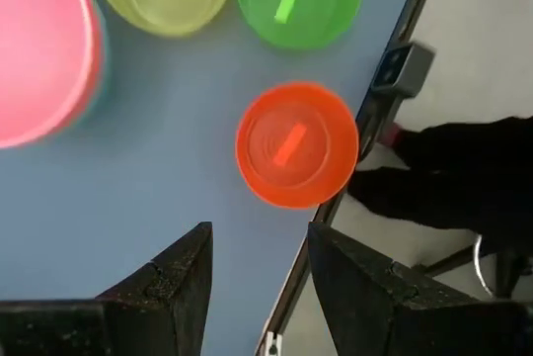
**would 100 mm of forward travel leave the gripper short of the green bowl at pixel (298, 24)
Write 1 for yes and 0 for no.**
1

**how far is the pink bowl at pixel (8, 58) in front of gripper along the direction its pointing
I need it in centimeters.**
17.4 cm

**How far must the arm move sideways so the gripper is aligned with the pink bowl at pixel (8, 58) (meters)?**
0.190 m to the left

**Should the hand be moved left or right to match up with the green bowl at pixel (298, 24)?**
right

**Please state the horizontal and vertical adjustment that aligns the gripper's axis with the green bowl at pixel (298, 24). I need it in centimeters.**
5.8 cm to the right; 9.5 cm up

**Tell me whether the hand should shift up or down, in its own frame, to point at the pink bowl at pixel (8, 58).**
up

